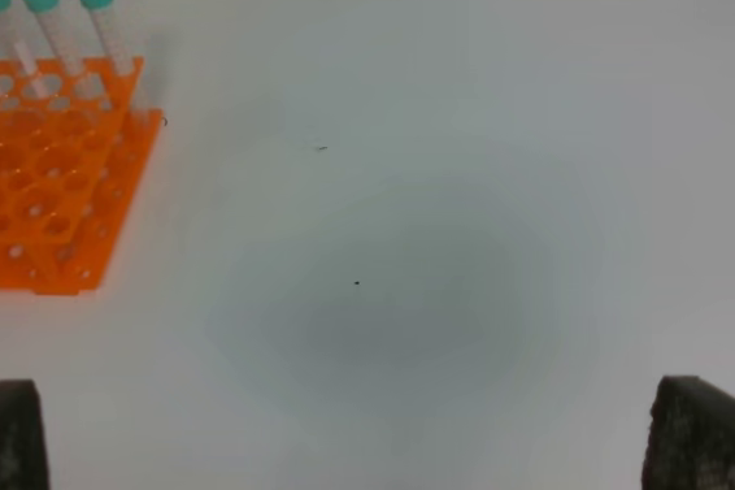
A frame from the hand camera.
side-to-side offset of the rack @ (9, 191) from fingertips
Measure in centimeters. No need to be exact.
I'd say 19cm to the left.
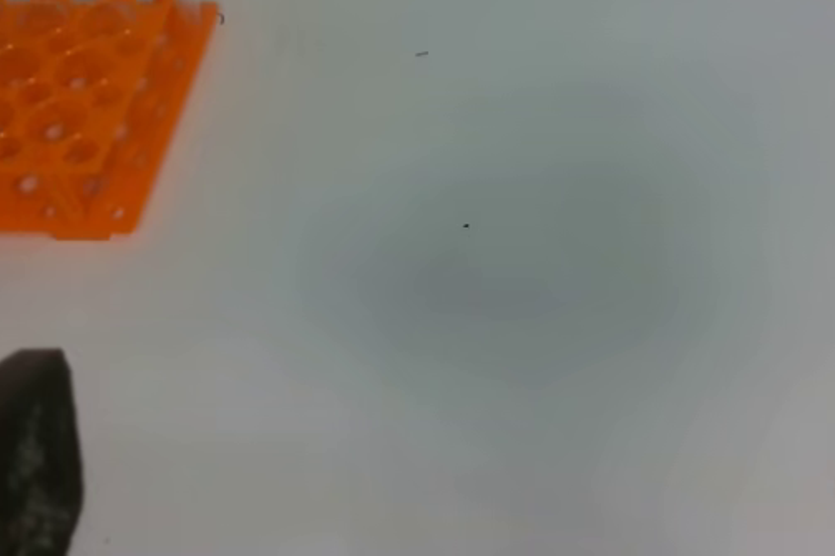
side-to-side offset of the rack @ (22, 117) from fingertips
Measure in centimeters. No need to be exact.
I'd say 19cm to the left.
